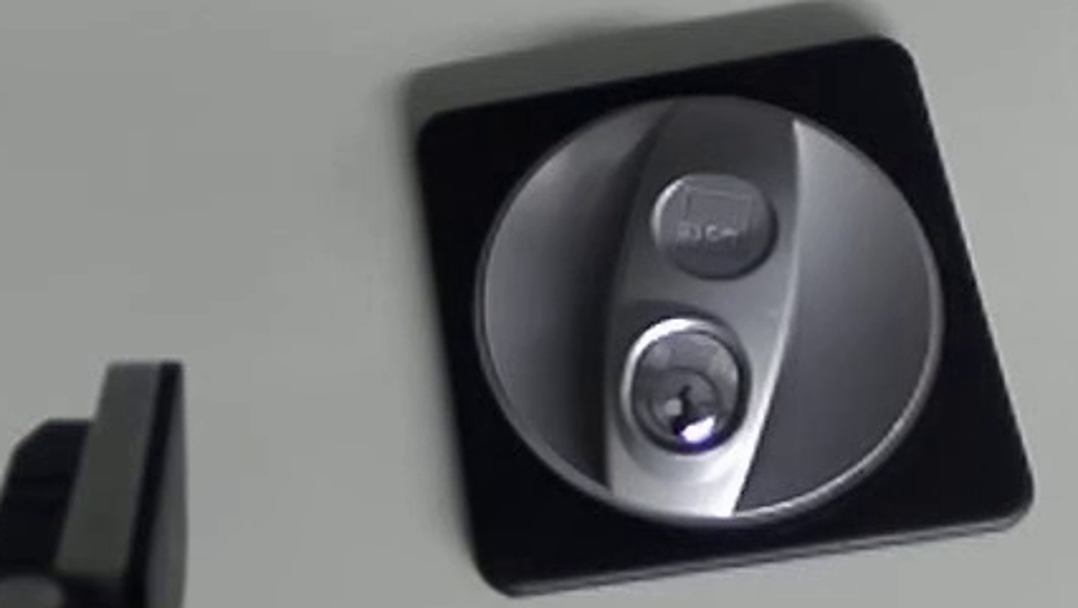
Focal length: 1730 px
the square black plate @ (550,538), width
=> 8.7 centimetres.
